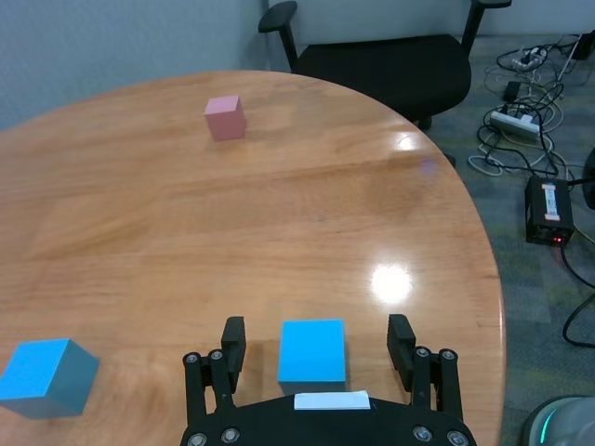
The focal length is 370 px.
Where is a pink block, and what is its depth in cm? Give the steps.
Location: (224, 113)
Edges: (222, 96), (228, 139)
Size in the image = √((228 - 222)² + (139 - 96)²) = 43 px
Physical size ≈ 4.1 cm
Depth = focal length · physical size / size in the image = 370 · 4.1 / 43 = 35.3 cm
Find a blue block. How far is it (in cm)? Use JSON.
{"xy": [46, 381], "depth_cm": 17.6}
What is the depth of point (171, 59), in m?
0.821
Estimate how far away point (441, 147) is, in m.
1.502
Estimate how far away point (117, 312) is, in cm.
23.6
